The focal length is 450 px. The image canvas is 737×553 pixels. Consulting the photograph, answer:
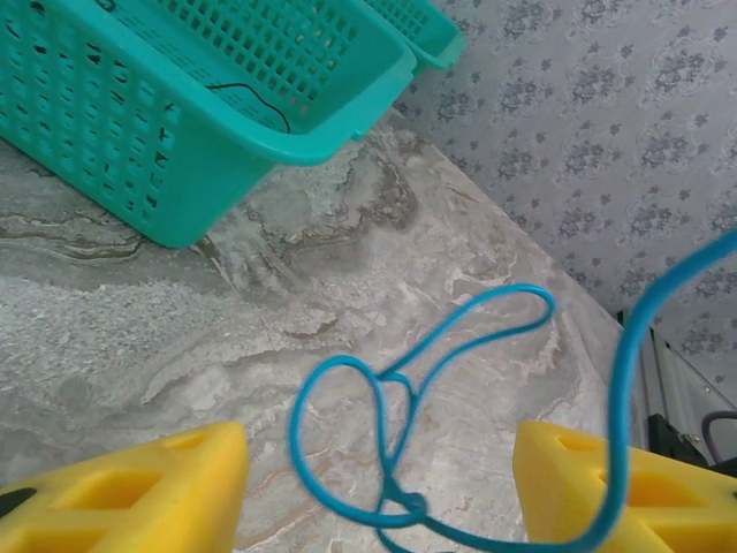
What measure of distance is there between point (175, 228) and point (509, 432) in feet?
0.788

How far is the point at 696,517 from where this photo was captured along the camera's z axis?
5.7cm

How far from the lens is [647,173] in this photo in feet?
1.809

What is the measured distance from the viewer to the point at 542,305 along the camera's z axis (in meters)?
0.457

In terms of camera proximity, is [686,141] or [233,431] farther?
[686,141]

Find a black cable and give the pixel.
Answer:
(250, 89)

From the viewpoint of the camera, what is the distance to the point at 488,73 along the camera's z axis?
58.0cm

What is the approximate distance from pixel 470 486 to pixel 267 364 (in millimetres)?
133

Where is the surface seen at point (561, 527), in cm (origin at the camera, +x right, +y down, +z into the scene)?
(3.0, 4.0, 7.1)

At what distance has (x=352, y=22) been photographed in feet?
1.122

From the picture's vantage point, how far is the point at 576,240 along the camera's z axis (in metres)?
0.616

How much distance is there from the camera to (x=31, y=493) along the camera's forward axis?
0.208 ft

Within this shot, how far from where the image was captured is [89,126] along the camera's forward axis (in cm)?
18.1

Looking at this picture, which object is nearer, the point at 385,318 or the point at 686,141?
the point at 385,318

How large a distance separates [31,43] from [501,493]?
0.306 meters

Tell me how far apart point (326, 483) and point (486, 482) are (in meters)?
0.107

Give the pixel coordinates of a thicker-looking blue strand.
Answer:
(623, 381)

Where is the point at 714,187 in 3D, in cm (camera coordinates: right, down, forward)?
(40.3, -10.6, 52.9)

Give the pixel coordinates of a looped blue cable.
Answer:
(401,505)

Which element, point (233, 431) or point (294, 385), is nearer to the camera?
point (233, 431)
